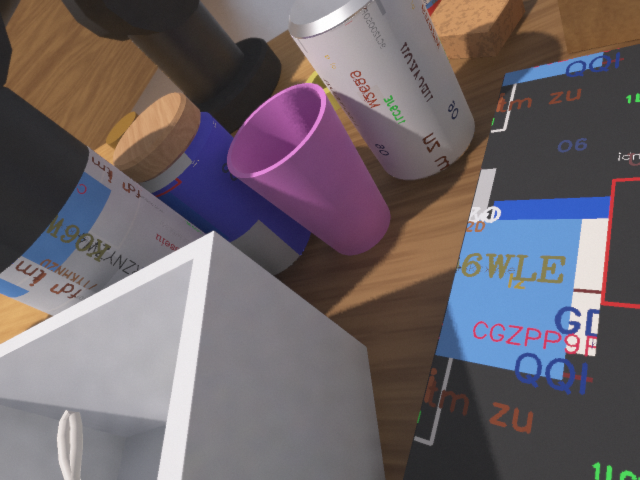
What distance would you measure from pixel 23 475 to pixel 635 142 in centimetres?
36.1

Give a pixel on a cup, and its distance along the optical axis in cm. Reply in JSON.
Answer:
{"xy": [312, 171], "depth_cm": 21.5}

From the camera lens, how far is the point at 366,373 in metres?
0.223

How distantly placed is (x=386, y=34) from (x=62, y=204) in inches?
6.38

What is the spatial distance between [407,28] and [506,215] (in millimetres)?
104

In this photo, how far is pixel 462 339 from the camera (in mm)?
193

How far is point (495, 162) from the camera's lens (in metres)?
0.236

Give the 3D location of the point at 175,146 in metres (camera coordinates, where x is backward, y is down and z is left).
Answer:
(-0.226, -0.049, 0.076)

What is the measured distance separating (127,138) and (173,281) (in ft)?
0.412

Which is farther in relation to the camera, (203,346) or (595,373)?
(595,373)

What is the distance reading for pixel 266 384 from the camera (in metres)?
0.149

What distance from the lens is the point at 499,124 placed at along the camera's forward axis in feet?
0.817

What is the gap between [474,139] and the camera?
0.903 ft

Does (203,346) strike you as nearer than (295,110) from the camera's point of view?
Yes

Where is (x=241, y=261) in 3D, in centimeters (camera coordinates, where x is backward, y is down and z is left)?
(-16.5, 0.8, 3.0)

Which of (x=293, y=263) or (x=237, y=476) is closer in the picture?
(x=237, y=476)

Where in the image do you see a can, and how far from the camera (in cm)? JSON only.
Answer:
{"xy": [388, 80], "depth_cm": 22.1}

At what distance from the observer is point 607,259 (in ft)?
0.583

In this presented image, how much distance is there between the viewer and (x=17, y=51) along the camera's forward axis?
244.2 centimetres
